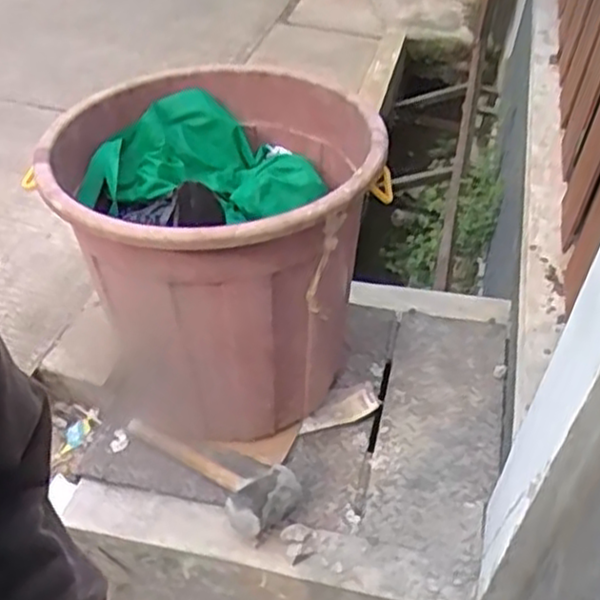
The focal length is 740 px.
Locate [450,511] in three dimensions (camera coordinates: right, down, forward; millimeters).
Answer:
(220, 308, 1091)

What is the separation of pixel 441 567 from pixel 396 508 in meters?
0.111

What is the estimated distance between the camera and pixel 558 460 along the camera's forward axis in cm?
75.1

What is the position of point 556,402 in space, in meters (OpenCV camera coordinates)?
(0.325, 0.129, 0.949)

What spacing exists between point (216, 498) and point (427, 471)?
0.321 m

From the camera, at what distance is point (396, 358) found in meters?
1.329

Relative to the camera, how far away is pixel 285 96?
1.210 m

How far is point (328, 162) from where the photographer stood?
3.809 feet

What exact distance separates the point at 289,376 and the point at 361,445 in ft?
0.722

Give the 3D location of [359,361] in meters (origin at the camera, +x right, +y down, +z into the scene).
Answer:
(0.103, 0.106, 1.289)

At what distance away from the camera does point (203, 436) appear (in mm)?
1216

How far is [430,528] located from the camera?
1077 mm

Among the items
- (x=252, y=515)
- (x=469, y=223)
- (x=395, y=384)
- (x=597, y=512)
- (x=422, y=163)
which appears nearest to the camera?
(x=597, y=512)

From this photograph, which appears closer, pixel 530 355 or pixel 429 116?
pixel 530 355

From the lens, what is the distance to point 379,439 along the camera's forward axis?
1182mm

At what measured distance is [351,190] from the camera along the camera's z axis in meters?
0.932

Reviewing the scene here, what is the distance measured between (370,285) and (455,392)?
1.026 ft

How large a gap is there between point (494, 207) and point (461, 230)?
0.145m

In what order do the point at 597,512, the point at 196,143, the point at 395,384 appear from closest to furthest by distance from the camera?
the point at 597,512 < the point at 196,143 < the point at 395,384

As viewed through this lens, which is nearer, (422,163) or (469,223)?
(469,223)

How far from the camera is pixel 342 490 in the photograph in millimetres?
1117

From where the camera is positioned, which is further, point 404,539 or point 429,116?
point 429,116

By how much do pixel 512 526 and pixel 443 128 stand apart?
80.33 inches
